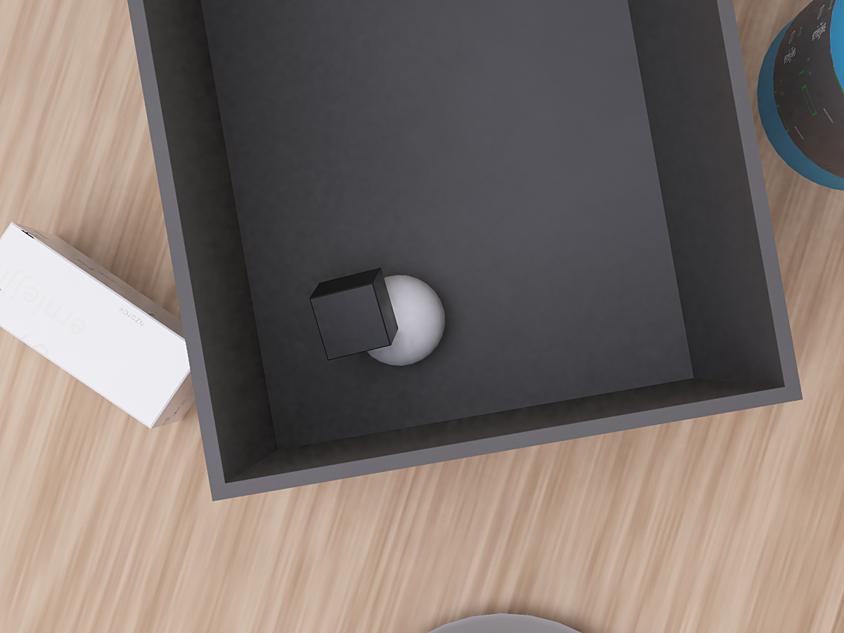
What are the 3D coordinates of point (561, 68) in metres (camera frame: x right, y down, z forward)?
(0.063, -0.112, 0.848)

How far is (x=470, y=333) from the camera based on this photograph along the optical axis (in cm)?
84.6

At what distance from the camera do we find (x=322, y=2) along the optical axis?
84.9cm

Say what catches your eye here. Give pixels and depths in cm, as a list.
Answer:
- box (94,325): 75.8 cm

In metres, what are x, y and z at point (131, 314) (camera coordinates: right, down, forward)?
(-0.117, -0.001, 0.758)

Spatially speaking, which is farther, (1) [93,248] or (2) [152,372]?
(1) [93,248]

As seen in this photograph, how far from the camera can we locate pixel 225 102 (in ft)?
2.784

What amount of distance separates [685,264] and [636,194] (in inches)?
2.04

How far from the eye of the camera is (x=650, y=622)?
84.6 cm

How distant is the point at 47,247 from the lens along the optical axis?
759 mm

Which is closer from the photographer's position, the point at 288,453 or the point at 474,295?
the point at 288,453

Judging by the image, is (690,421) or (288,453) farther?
(690,421)

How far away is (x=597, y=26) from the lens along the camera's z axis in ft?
2.784

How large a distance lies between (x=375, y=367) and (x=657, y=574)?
15.8cm

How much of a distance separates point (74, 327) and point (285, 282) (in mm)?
121

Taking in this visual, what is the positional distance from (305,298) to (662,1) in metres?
0.212

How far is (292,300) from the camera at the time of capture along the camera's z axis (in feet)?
2.778

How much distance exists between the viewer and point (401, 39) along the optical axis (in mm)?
849
